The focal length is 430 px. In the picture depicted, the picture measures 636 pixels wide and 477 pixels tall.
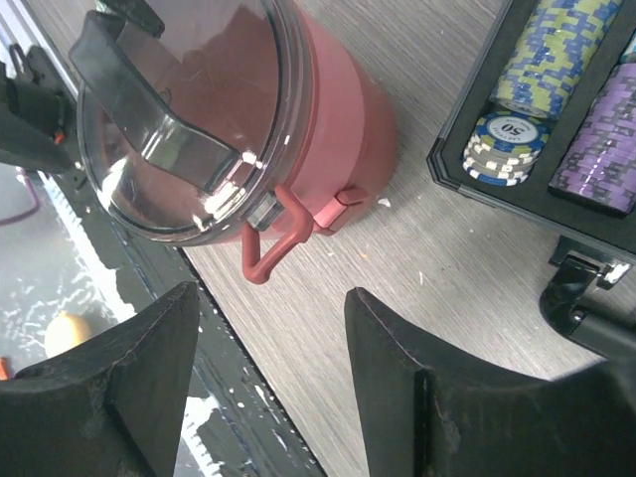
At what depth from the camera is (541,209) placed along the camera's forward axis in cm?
25.9

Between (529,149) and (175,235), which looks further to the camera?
(529,149)

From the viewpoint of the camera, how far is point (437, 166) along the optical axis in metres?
0.28

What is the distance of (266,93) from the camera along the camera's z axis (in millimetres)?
185

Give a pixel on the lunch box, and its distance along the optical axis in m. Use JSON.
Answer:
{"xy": [340, 109], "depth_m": 0.214}

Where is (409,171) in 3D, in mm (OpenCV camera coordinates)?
(70, -52, 340)

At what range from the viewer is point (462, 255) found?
32.7cm

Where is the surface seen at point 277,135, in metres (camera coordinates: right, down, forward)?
(-0.017, -0.044, 0.183)

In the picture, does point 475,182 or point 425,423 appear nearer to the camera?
point 425,423

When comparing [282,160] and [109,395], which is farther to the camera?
[282,160]

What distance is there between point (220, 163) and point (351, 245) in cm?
20.0

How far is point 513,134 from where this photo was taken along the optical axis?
263mm

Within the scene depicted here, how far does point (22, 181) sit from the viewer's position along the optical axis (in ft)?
1.80

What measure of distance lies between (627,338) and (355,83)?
21.8 centimetres

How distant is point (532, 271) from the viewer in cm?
30.8

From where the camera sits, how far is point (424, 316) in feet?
1.11

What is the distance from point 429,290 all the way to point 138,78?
254 millimetres

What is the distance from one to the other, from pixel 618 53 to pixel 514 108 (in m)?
0.05
